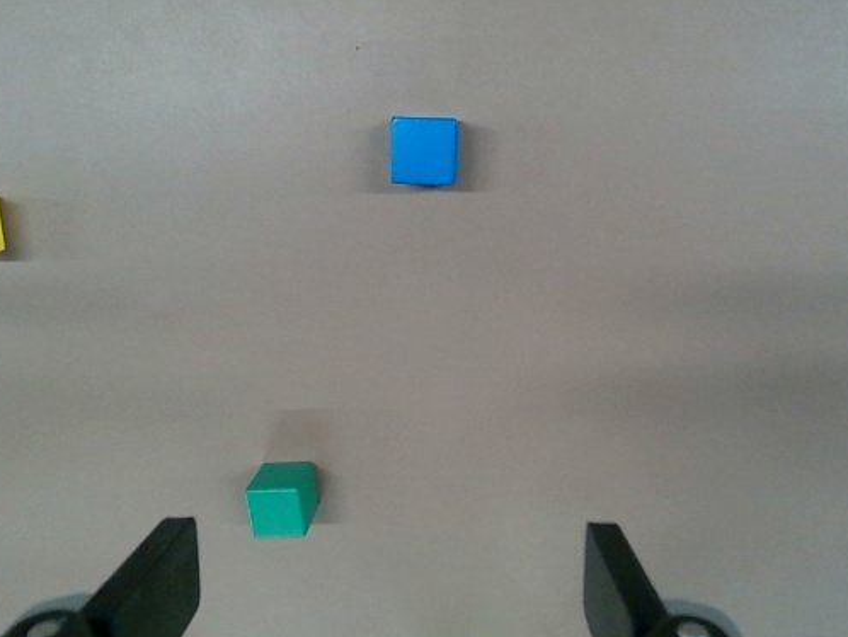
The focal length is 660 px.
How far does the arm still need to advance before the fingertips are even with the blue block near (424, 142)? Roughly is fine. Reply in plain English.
Moving straight along its axis, the tool tip reaches the level of the blue block near (424, 142) after 35 centimetres.
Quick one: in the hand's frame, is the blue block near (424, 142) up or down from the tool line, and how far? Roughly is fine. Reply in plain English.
The TCP, moving up or down in the gripper's frame to center on the blue block near (424, 142), needs to go 14 centimetres up.
